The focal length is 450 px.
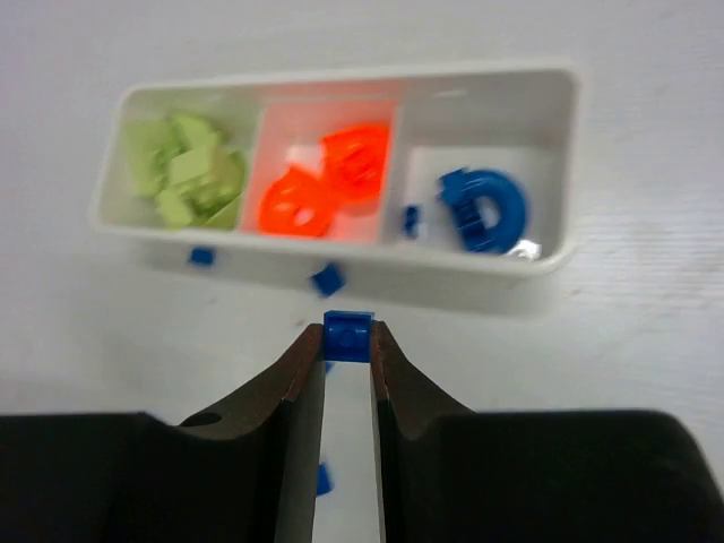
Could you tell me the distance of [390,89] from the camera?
230mm

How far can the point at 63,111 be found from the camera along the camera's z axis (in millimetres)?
400

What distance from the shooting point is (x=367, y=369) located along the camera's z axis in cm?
26.3

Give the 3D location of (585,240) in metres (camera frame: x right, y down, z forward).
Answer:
(0.117, -0.018, 0.235)

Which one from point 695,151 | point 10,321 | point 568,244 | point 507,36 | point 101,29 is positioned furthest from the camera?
point 101,29

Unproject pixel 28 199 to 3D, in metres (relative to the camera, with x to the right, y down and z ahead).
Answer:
(-0.301, -0.067, 0.396)

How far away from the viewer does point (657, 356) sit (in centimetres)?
21.5

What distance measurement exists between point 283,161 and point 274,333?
11.2 centimetres

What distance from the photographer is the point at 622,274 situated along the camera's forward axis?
226mm

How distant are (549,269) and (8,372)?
0.422m

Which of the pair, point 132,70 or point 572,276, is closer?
point 572,276

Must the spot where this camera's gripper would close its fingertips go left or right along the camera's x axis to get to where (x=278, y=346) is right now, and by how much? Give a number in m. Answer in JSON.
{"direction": "left", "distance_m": 0.049}

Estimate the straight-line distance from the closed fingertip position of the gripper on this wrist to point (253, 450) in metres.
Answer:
0.100

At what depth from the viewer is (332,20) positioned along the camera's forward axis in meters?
0.315

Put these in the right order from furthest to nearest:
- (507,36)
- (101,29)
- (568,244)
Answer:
(101,29), (507,36), (568,244)

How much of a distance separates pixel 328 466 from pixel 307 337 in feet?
0.537

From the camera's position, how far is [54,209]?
38.2 centimetres

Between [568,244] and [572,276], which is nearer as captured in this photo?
[568,244]

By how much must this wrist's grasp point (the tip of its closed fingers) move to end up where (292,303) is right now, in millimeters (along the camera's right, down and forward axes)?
(-41, -1, 138)

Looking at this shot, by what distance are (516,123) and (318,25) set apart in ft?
0.561

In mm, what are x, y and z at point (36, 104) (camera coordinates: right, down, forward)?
(-308, -160, 416)

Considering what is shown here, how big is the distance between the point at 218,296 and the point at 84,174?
0.184m

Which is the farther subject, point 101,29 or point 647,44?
point 101,29

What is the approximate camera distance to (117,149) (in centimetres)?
28.6

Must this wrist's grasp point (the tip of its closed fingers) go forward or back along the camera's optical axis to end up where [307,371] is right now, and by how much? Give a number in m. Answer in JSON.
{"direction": "back", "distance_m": 0.049}

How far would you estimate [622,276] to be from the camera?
0.226 m

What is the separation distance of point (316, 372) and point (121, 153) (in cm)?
25.5
